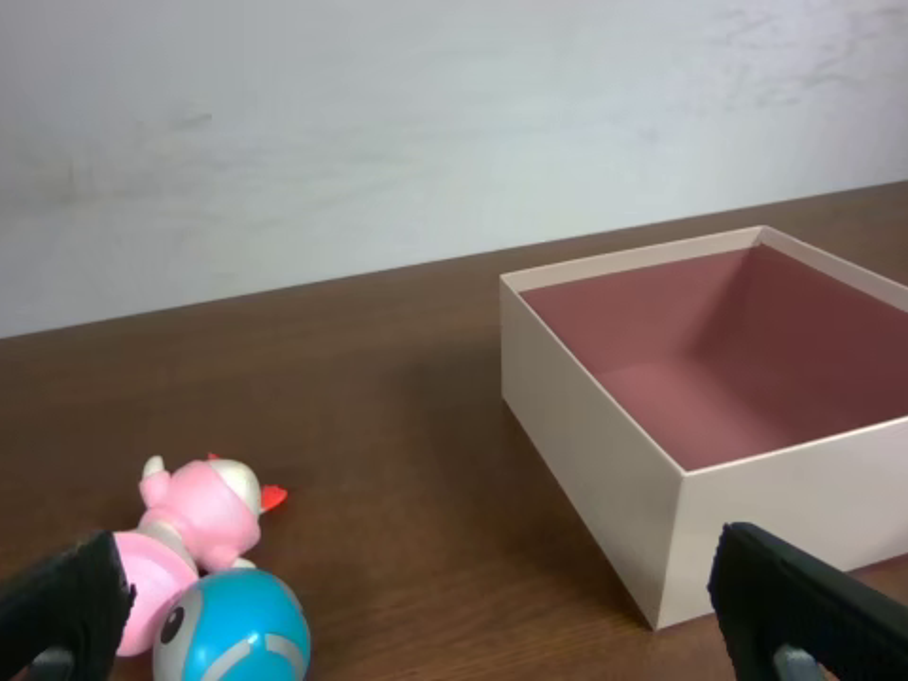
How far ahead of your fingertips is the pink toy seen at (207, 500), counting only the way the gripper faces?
Along where the gripper points, the separation between its tips and the pink toy seen at (207, 500) is 16.8 cm.
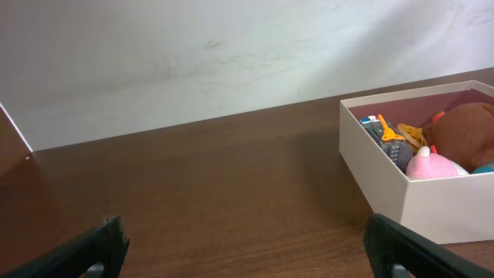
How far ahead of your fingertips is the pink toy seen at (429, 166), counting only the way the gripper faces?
Along where the gripper points, the separation between its tips and the pink toy seen at (429, 166) is 16.8 cm.
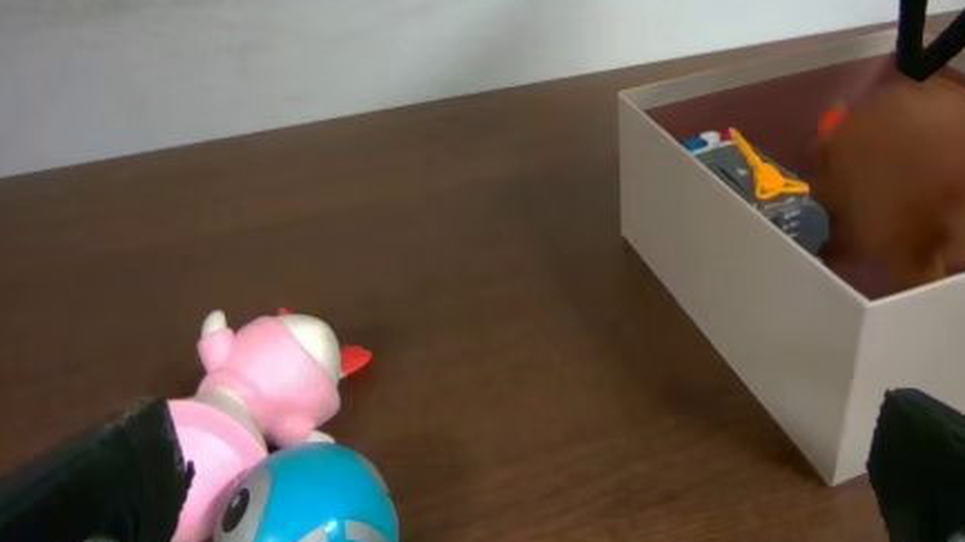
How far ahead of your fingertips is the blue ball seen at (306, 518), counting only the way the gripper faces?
Along where the gripper points, the separation between its tips and the blue ball seen at (306, 518) is 8.1 cm.
